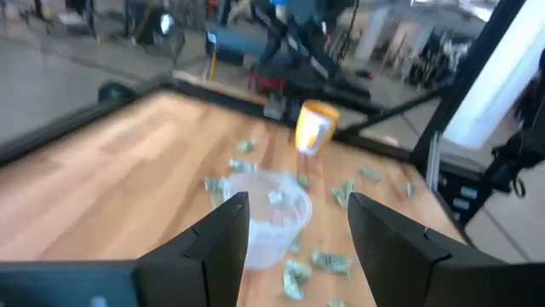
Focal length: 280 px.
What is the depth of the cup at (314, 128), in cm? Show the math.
Physical size ≈ 7.1 cm
Opposite edges: (297, 123), (332, 134)
Size in pixels = √((332 − 297)² + (134 − 123)²) = 37 px
Distance = focal length × physical size / size in pixels = 280 × 7.1 / 37 = 53.7 cm
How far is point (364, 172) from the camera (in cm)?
50.7
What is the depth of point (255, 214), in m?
0.33
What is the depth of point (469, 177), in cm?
73.6
